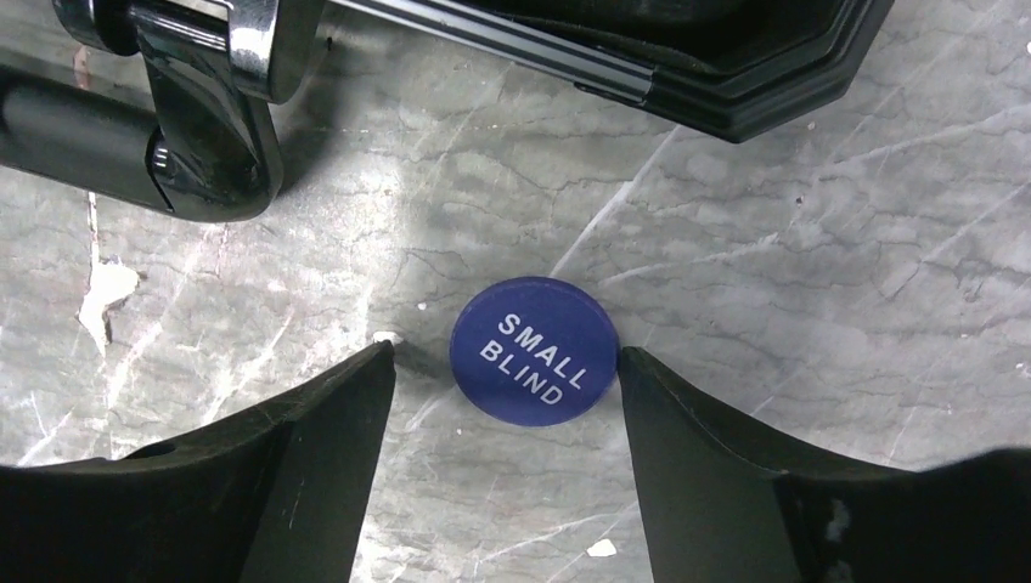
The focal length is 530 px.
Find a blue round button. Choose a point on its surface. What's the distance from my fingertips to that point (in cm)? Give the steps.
Where the fingertips would meet: pixel (504, 355), depth ≈ 14.9 cm
Blue round button: pixel (535, 340), depth ≈ 14.6 cm
Forward = object depth - fingertip depth = 14.6 - 14.9 = -0.3 cm
Right of the fingertips ≈ 0.9 cm
Down from the fingertips ≈ -0.4 cm
Straight-line distance = √(forward² + right² + down²) = √((-0.3)² + 0.9² + (-0.4)²) = 1.0 cm
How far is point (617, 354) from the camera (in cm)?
15.0
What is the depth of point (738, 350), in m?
0.150
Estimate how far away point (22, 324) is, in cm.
15.8
